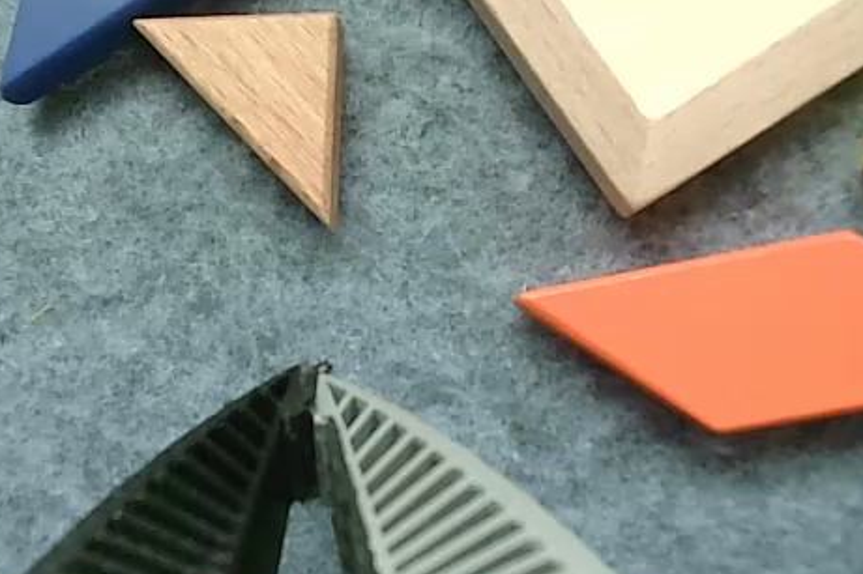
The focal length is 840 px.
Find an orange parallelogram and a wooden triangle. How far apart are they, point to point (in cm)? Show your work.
Orange parallelogram: pixel (820, 326), depth ≈ 11.8 cm
Wooden triangle: pixel (268, 70), depth ≈ 13.3 cm
Difference in the image plane ≈ 8.8 cm
Depth difference = 13.3 - 11.8 = 1.5 cm
Distance = √(difference in the image plane² + depth difference²) = √(8.8² + 1.5²) = 8.9 cm
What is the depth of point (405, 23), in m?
0.140
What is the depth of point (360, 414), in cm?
11.8
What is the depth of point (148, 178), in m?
0.144
